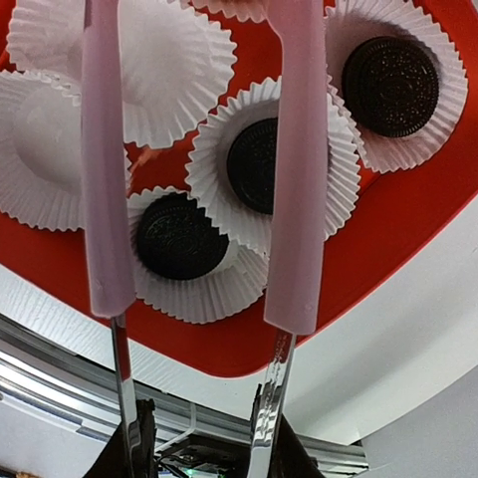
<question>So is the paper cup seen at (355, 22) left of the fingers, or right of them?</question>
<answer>Right.</answer>
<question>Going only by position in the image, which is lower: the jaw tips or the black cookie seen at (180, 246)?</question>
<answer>The jaw tips.</answer>
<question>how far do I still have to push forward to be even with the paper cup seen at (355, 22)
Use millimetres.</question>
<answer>About 72 mm.</answer>
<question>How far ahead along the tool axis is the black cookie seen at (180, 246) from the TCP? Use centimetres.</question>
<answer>About 9 cm.</answer>
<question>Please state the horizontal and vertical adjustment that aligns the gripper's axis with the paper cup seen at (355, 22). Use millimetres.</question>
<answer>61 mm to the right; 117 mm up.</answer>
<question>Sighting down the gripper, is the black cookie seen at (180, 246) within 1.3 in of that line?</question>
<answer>Yes.</answer>
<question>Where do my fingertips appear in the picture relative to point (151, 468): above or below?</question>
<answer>Above.</answer>
